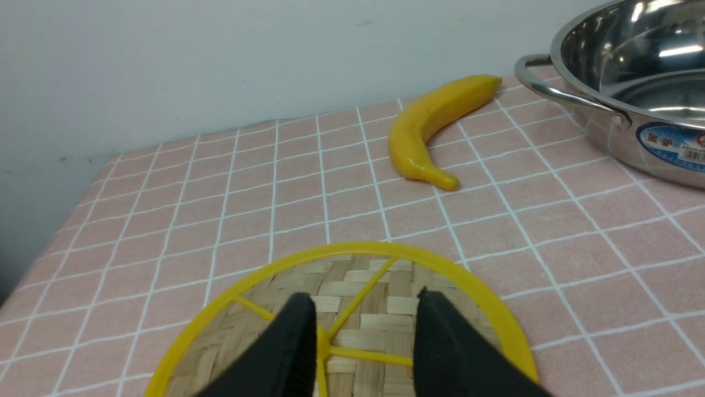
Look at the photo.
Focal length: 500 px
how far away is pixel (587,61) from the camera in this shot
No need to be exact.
45cm
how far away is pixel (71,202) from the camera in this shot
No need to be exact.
63cm
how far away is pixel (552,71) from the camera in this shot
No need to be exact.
54cm
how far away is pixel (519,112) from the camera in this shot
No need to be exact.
48cm
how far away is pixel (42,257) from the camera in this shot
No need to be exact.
45cm
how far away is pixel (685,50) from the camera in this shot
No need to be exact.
46cm
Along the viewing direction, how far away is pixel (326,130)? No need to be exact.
53cm
